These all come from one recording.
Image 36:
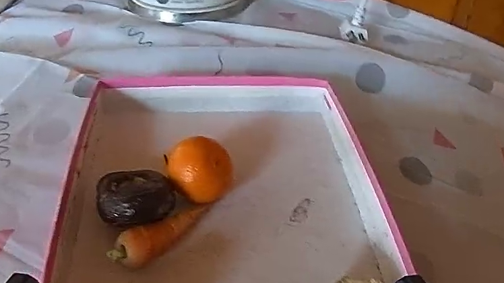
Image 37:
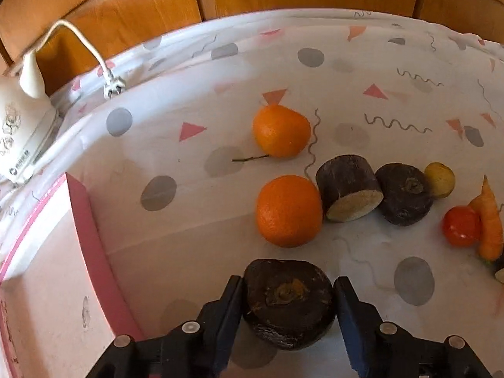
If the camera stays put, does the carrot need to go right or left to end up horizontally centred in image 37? left
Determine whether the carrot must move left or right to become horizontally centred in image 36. right
